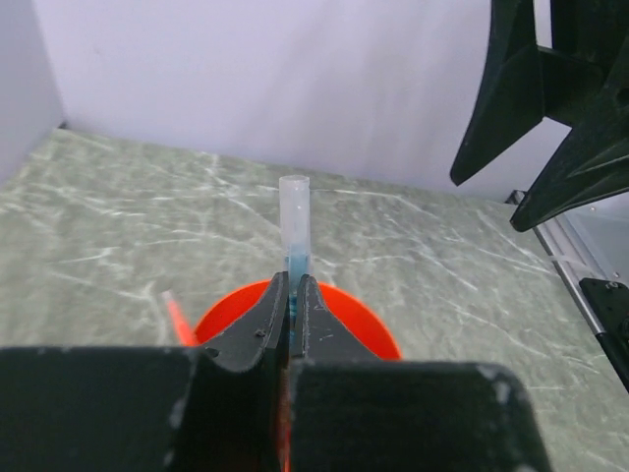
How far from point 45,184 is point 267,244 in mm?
269

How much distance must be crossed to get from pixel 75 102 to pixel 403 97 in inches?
17.93

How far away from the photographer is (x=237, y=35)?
469 millimetres

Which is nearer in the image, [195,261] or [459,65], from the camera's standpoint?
[195,261]

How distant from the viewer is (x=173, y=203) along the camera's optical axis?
0.466 metres

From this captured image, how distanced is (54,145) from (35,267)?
0.209 meters

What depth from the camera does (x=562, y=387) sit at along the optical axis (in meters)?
0.393

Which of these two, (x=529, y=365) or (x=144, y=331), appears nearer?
(x=144, y=331)

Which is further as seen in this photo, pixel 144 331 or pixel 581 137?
pixel 144 331

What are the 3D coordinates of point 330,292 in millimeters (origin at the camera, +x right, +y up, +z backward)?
(14, -42, -302)

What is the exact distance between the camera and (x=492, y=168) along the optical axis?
608 mm

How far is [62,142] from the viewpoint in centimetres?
50.2

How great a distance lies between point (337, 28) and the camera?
46.3 cm

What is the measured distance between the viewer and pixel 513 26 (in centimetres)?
20.9

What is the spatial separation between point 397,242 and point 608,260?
33.4 cm

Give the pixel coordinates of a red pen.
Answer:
(177, 321)

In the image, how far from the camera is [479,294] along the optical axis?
46.2cm

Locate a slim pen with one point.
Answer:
[294, 221]

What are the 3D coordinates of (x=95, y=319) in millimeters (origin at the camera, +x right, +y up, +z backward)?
(-195, -72, -343)
